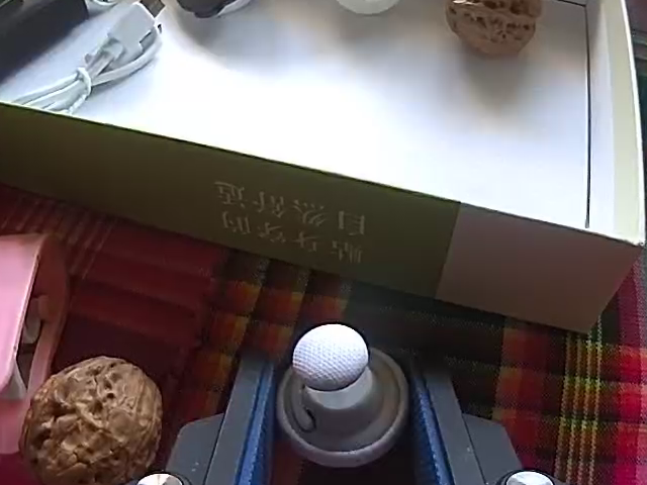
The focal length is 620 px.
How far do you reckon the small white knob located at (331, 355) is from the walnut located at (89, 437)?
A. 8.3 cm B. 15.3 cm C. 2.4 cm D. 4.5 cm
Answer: D
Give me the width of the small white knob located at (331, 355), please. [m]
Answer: 0.013 m
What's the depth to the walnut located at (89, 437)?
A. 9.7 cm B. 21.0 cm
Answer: A
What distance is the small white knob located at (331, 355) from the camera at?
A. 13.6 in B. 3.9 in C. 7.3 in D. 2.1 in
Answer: B
